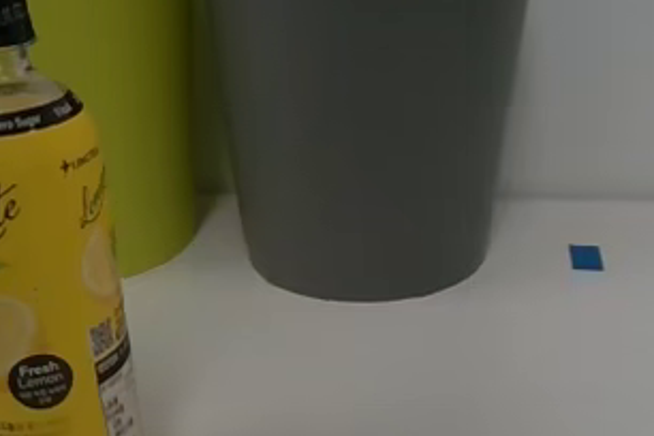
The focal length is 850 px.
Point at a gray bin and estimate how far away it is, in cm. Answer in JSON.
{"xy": [368, 69], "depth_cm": 42.2}
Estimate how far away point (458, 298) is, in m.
0.49
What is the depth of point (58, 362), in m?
0.28
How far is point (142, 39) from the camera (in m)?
0.48
